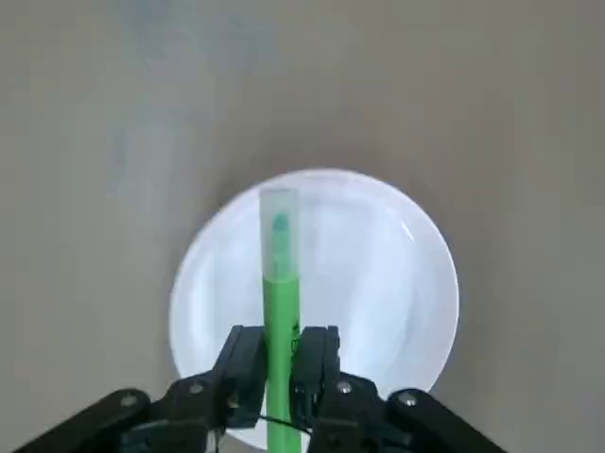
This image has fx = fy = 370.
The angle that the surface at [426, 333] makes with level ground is 15°.
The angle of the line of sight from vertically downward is 11°.
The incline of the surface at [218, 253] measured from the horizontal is 13°.
